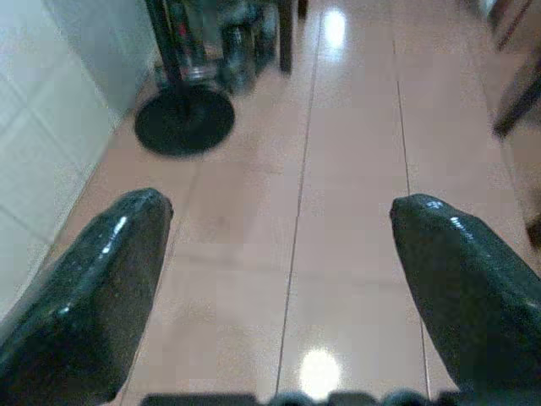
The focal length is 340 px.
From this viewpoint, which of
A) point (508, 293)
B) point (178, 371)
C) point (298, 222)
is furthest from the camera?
point (298, 222)

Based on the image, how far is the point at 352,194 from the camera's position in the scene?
2.980 ft

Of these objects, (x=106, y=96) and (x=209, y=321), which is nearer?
(x=209, y=321)

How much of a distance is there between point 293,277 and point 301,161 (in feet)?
1.095

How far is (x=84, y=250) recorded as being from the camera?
66 mm

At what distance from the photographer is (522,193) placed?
35.06 inches

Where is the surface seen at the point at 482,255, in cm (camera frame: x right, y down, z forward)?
(4.1, 1.1, 6.6)

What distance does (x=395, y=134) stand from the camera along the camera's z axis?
1019mm

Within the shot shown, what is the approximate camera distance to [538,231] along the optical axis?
83.4 centimetres

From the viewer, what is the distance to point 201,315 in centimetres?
75.3

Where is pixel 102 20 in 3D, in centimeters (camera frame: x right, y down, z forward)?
(-43.2, -46.2, 89.4)

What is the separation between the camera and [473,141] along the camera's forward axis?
99.5cm

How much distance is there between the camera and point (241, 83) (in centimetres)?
109.3

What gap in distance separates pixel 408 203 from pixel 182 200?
854 millimetres

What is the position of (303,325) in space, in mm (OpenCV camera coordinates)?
(73, 273, 743)

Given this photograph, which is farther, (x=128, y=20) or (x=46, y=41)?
(x=128, y=20)

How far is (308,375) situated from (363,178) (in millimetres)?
507

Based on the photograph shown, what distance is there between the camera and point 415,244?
88 millimetres

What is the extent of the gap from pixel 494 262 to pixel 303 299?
0.742 m

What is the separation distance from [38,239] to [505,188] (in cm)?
116.7

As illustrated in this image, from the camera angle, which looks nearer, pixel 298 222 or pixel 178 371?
pixel 178 371

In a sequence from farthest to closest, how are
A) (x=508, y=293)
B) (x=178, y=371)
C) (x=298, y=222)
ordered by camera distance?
(x=298, y=222), (x=178, y=371), (x=508, y=293)

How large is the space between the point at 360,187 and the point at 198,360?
1.882 feet
